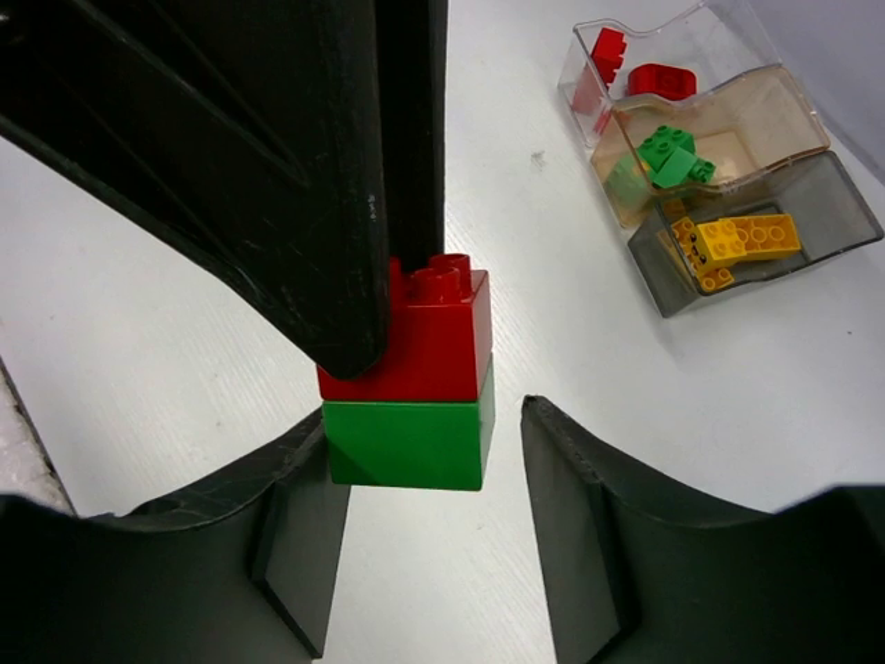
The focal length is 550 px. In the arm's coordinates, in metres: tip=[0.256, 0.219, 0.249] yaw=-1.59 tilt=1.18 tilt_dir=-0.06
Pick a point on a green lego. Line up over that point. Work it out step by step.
Green lego: pixel (408, 443)
Spot straight below the gripper: (437, 406)
Offset right in the picture ≈ -0.009 m
Offset up in the picture ≈ -0.015 m
Picture right, in the arm's axes = (cos(yaw), sin(yaw)) = (cos(-1.59), sin(-1.59)) = (-0.019, -1.000)
Picture up, in the arm's axes = (-sin(yaw), cos(yaw)) = (1.000, -0.019)
Move = offset right × picture right + offset up × picture up = -0.009 × (-0.019, -1.000) + (-0.015) × (1.000, -0.019) = (-0.015, 0.009) m
Target = tip + move = (0.256, 0.219) + (-0.015, 0.009) = (0.241, 0.228) m
Length of the move = √((-0.015)² + 0.009²) = 0.017 m
Already lined up (within 0.02 m)? 0.017 < 0.02, so yes
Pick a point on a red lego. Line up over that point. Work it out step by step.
Red lego: pixel (430, 339)
Spot straight below the gripper: (437, 406)
Offset right in the picture ≈ -0.005 m
Offset up in the picture ≈ 0.003 m
Picture right, in the arm's axes = (cos(yaw), sin(yaw)) = (cos(-1.59), sin(-1.59)) = (-0.019, -1.000)
Picture up, in the arm's axes = (-sin(yaw), cos(yaw)) = (1.000, -0.019)
Move = offset right × picture right + offset up × picture up = -0.005 × (-0.019, -1.000) + 0.003 × (1.000, -0.019) = (0.003, 0.005) m
Target = tip + move = (0.256, 0.219) + (0.003, 0.005) = (0.259, 0.224) m
Length of the move = √(0.003² + 0.005²) = 0.006 m
Already lined up (within 0.02 m)? 0.006 < 0.02, so yes
